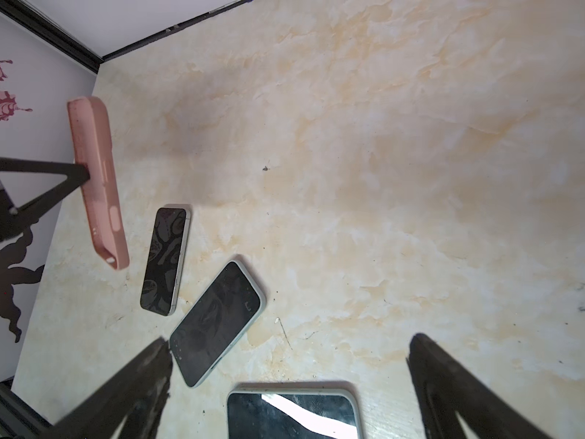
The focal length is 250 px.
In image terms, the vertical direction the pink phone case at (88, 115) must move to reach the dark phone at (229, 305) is down.
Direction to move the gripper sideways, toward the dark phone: left.
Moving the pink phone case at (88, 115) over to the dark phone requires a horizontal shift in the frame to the right.
